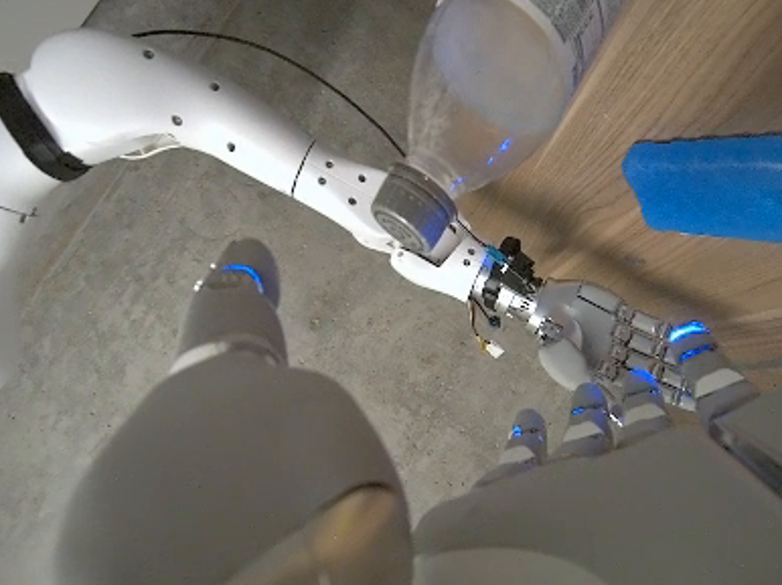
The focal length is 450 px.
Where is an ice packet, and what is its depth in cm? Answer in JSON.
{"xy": [728, 185], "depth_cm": 32.7}
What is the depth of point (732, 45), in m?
0.270
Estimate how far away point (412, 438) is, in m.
0.972
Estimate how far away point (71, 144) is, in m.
0.389
